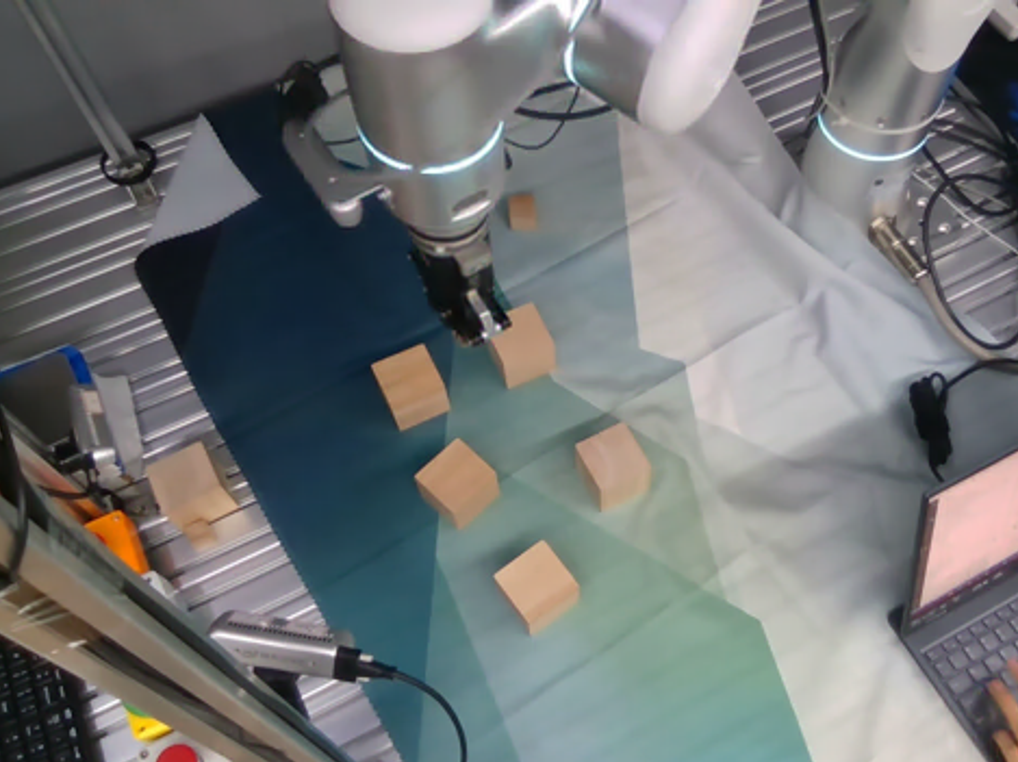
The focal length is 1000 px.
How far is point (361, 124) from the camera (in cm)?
66.5
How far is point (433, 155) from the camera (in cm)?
66.1
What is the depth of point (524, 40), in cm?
62.4
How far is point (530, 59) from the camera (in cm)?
64.2
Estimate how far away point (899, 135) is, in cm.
105.1
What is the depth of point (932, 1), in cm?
87.7
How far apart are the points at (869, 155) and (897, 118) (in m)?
0.058
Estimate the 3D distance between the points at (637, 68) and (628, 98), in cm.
2.4
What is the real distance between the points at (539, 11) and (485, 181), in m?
0.139
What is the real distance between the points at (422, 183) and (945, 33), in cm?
52.9
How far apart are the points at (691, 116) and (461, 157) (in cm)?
15.6
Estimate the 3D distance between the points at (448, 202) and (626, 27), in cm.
18.0
